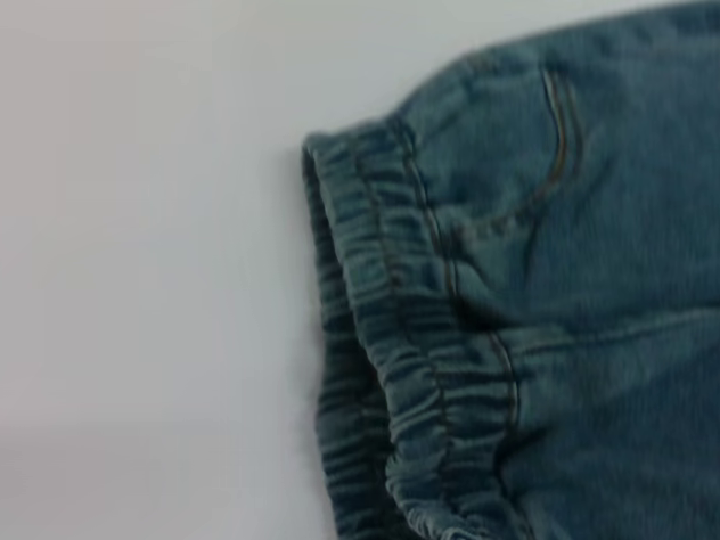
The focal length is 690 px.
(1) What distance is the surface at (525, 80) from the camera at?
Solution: 0.343m
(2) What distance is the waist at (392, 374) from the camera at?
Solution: 0.257m
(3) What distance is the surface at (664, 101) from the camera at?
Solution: 0.337m
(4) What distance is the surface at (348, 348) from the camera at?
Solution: 0.277m
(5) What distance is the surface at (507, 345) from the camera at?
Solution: 0.265m
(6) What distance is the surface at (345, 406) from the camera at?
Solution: 0.265m
